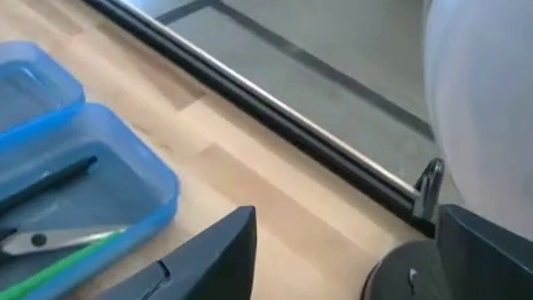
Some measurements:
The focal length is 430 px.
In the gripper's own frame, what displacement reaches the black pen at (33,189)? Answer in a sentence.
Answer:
Using the gripper's own axes, the move from the fingertips to the black pen at (33,189) is 24.2 cm left, 9.1 cm down and 21.6 cm forward.
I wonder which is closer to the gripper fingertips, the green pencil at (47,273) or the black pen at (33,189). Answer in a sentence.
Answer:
For the green pencil at (47,273) versus the black pen at (33,189), the item nearer the tool tip is the green pencil.
